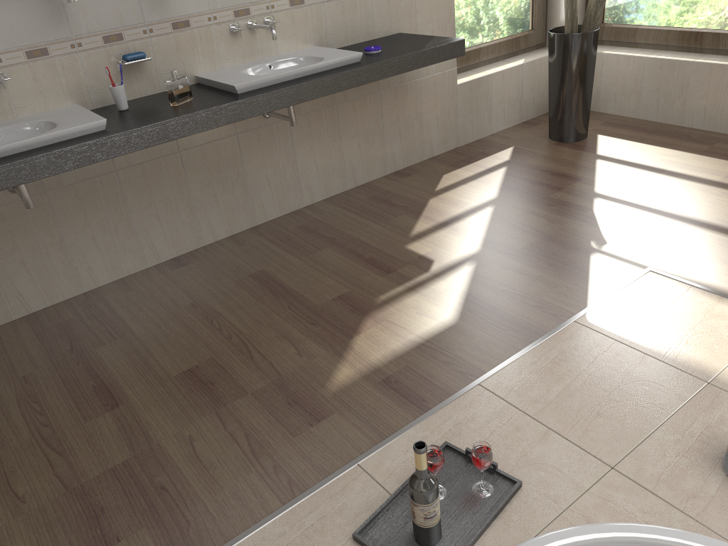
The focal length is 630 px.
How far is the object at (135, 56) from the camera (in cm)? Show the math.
Edge pixels: (121, 59), (146, 54)
True span ~ 10.4 cm
Span in pixels = sqrt((146 - 121)**2 + (59 - 54)**2) = 25 px
Distance from the camera = focal length * true span / span in pixels = 630 * 10.4 / 25 = 262.1 cm
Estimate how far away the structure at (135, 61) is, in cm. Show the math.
Edge pixels: (118, 63), (152, 59)
True span ~ 14.2 cm
Span in pixels = sqrt((152 - 118)**2 + (63 - 59)**2) = 34 px
Distance from the camera = focal length * true span / span in pixels = 630 * 14.2 / 34 = 263.1 cm
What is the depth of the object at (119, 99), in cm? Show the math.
Edge pixels: (116, 86), (121, 111)
True span ~ 10.5 cm
Span in pixels = sqrt((121 - 116)**2 + (111 - 86)**2) = 25 px
Distance from the camera = focal length * true span / span in pixels = 630 * 10.5 / 25 = 264.6 cm
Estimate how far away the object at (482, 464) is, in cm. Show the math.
Edge pixels: (482, 441), (483, 497)
True span ~ 14.8 cm
Span in pixels = sqrt((483 - 482)**2 + (497 - 441)**2) = 56 px
Distance from the camera = focal length * true span / span in pixels = 630 * 14.8 / 56 = 166.5 cm
